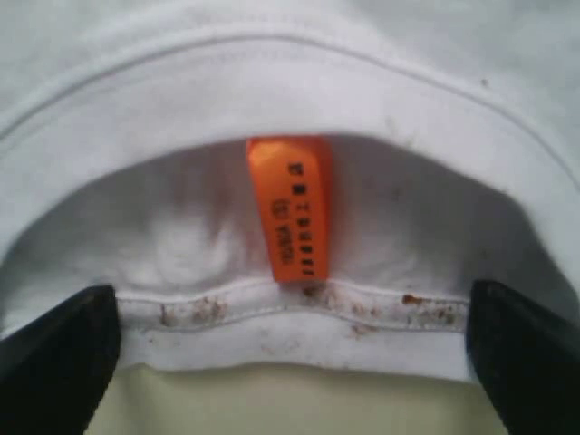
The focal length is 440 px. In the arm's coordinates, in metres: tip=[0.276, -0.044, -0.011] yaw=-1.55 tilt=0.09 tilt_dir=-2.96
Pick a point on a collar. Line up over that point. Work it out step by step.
Collar: at (290, 317)
Where the gripper would land: (294, 316)
Gap right in the picture ≈ -0.001 m
Gap up in the picture ≈ 0.003 m
Picture right, in the arm's axes = (cos(yaw), sin(yaw)) = (cos(-1.55), sin(-1.55)) = (0.021, -1.000)
Picture up, in the arm's axes = (-sin(yaw), cos(yaw)) = (1.000, 0.021)
Move = gap right * picture right + gap up * picture up = -0.001 * (0.021, -1.000) + 0.003 * (1.000, 0.021) = (0.003, 0.001) m
Goal = tip + move = (0.276, -0.044) + (0.003, 0.001) = (0.279, -0.043) m
Distance to move = sqrt(0.003^2 + 0.001^2) = 0.003 m
Lined up before the move (within 0.02 m)? 0.003 < 0.02, so yes
